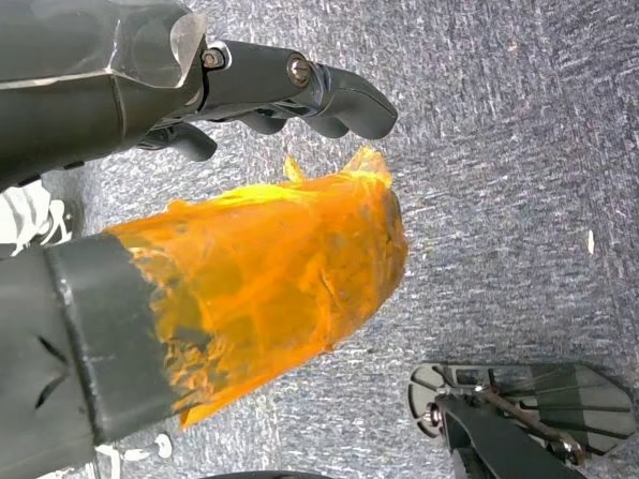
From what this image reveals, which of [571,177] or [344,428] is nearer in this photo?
[571,177]

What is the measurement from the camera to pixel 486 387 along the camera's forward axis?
1.887 ft

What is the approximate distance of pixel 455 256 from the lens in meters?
0.630

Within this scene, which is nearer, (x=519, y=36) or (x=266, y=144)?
(x=519, y=36)

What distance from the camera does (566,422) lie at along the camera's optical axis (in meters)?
0.537

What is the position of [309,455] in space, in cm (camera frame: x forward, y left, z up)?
(75.9, 1.9, -35.7)

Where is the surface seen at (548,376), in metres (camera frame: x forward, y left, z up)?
(0.552, -0.258, -0.156)

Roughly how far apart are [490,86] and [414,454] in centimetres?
50.7

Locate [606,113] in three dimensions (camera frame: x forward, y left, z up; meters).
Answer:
(0.540, -0.311, 0.139)

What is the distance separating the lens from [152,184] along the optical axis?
0.992m

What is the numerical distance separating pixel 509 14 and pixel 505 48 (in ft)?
0.137

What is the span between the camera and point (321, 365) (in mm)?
750

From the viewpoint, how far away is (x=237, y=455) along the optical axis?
0.840m

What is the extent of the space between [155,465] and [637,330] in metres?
0.907

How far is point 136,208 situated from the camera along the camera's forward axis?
1.025 metres

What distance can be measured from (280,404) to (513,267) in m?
0.441

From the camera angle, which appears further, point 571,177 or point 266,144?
point 266,144

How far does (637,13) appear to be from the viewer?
527mm

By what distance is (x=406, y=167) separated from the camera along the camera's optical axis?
2.194ft

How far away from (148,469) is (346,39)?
955 millimetres

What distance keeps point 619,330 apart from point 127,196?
3.120 feet
